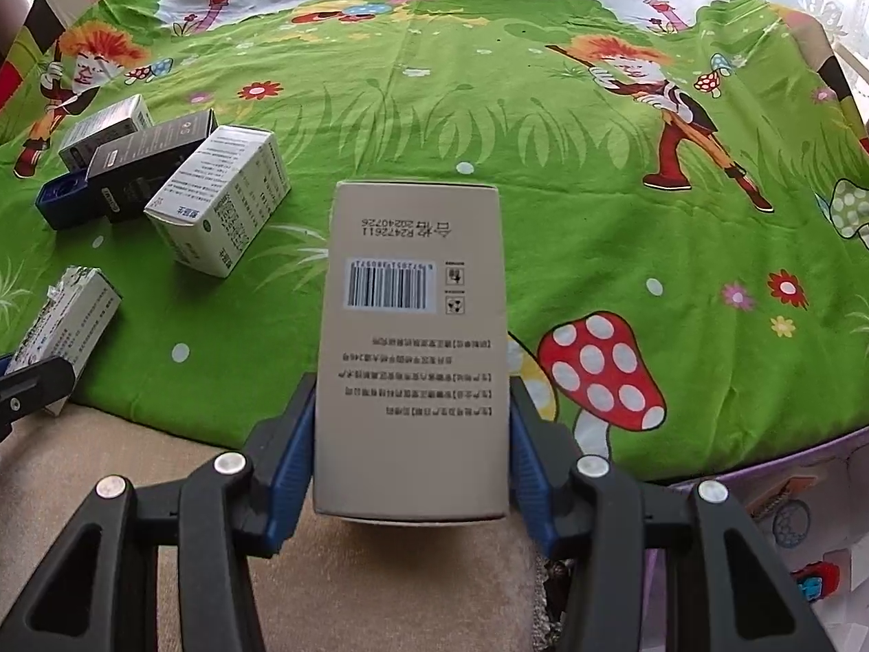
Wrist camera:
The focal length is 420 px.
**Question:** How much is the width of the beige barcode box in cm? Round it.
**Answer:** 5 centimetres

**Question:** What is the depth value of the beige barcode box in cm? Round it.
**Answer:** 10 centimetres

